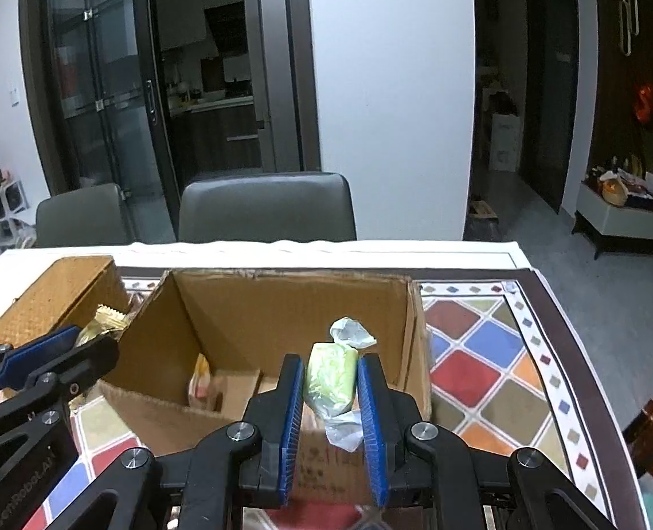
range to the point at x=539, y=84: 2.453 m
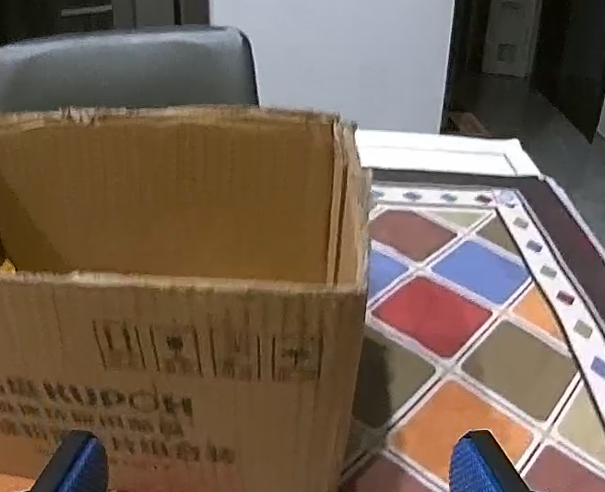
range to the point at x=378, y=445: 0.303 m
